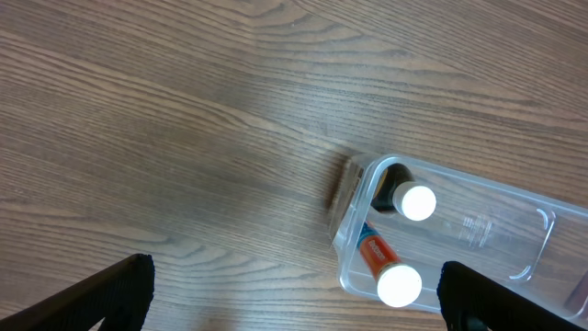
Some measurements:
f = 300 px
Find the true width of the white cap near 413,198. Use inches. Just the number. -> 1.4
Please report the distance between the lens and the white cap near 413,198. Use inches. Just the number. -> 9.6
